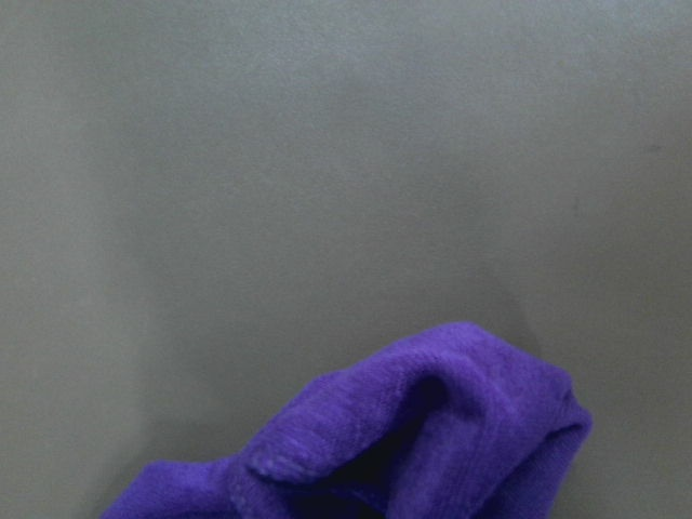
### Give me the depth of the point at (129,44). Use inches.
7.0 inches

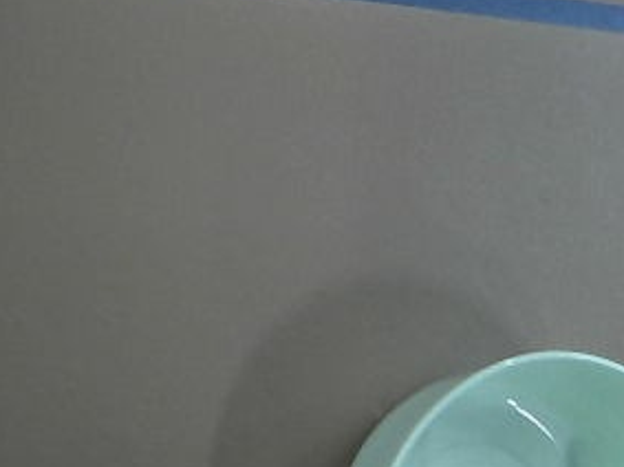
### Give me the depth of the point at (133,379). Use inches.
11.3 inches

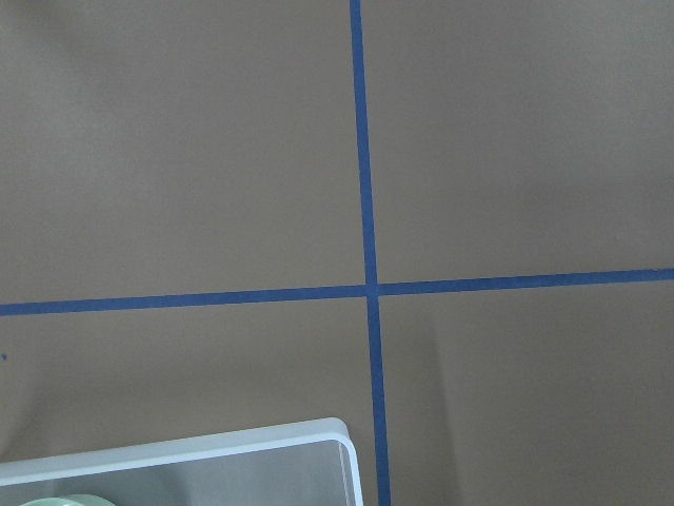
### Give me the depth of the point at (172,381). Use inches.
16.1 inches

